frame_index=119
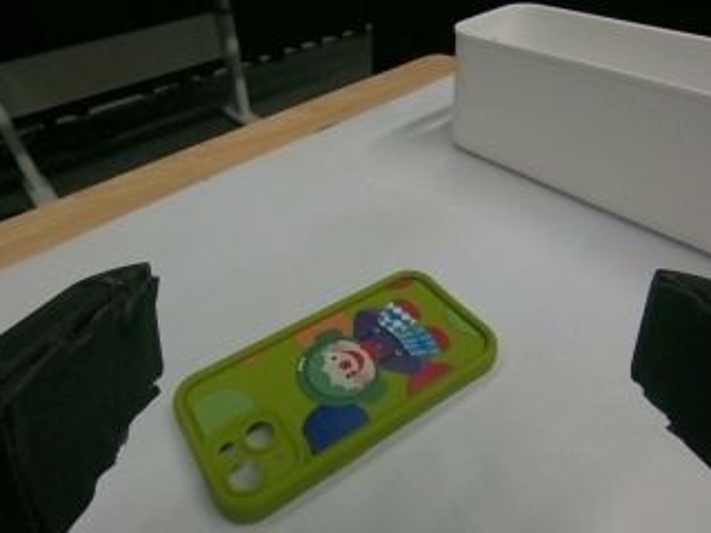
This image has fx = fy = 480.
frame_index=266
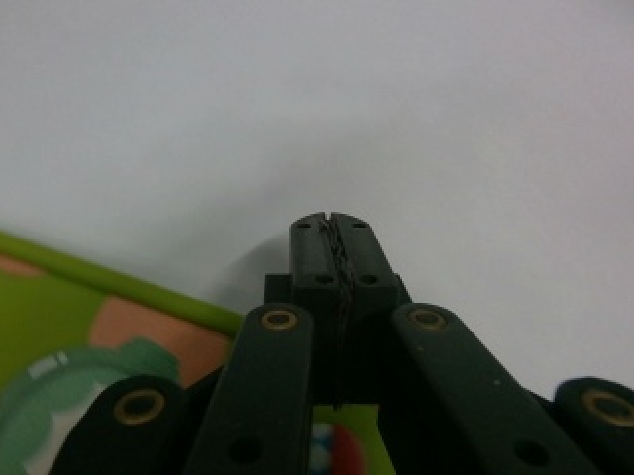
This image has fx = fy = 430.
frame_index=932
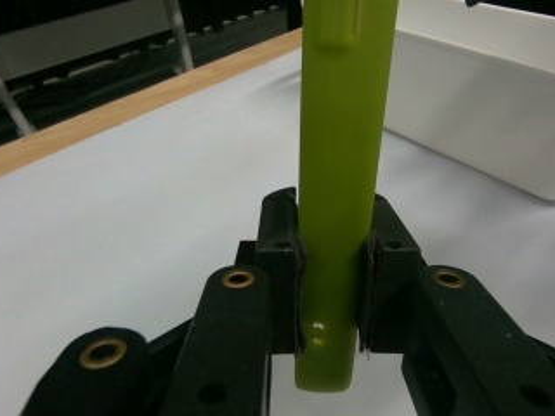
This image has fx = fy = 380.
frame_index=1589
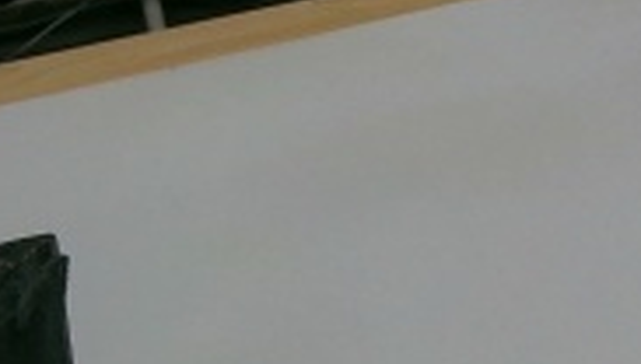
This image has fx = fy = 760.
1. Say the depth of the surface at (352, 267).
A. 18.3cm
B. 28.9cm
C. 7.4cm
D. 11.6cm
B. 28.9cm
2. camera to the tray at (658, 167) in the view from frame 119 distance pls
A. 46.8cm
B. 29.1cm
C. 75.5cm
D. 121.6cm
B. 29.1cm
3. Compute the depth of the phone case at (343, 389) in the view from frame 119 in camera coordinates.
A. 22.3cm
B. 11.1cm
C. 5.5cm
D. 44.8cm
A. 22.3cm
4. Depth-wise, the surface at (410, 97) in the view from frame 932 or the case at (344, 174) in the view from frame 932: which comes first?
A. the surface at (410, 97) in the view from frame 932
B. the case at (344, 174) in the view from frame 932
B. the case at (344, 174) in the view from frame 932
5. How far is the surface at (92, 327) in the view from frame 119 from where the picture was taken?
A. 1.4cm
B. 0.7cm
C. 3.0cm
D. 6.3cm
D. 6.3cm
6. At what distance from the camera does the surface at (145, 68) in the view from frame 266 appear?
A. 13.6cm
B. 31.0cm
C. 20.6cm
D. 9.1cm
A. 13.6cm
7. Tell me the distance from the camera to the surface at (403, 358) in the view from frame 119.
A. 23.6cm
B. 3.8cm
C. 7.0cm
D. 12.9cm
A. 23.6cm
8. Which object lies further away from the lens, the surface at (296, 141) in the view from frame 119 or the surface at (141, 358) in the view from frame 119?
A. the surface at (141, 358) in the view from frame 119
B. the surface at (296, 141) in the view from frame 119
B. the surface at (296, 141) in the view from frame 119
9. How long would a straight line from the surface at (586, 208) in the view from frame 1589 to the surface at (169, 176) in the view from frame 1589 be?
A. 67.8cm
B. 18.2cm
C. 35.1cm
B. 18.2cm
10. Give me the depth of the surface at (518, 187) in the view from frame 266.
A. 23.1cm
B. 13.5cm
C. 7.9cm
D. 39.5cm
B. 13.5cm
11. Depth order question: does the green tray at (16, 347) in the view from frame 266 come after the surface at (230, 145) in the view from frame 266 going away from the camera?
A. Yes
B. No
B. No
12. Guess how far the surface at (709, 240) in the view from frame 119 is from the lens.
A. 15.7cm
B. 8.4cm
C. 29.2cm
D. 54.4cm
C. 29.2cm
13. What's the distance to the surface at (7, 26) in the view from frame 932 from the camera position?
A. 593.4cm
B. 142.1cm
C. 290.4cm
B. 142.1cm
